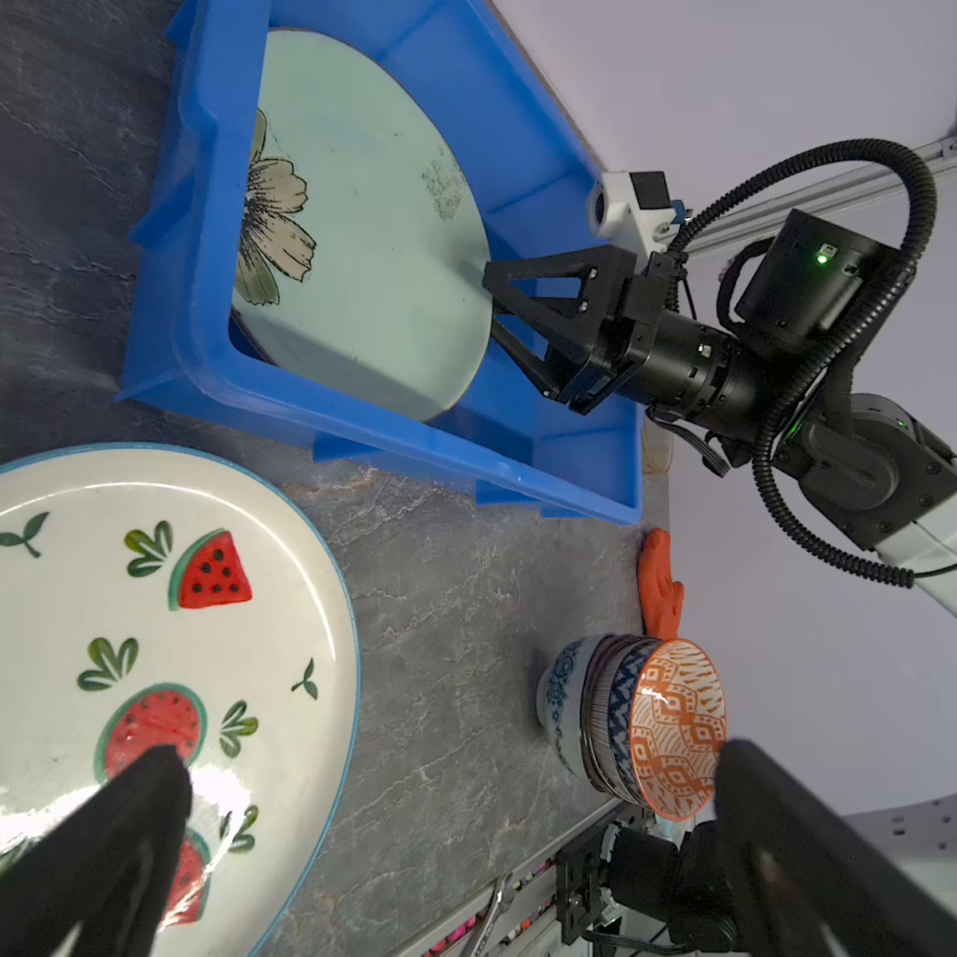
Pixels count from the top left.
> Is the gripper located left or right of the flower at (278, 244) in the camera view?
right
> If the gripper wants to line up with the blue plastic bin at (469, 68), which way should it move laterally?
right
> As seen in this image, should the gripper go up or down to move away from the blue plastic bin at (469, 68)?
down
> Should the gripper be moved down or up in the picture so that it moves away from the flower at (278, 244)?
down
> Quick check: if the gripper pushes 10 cm straight ahead, do the fingertips go beyond the blue plastic bin at (469, 68)?
no
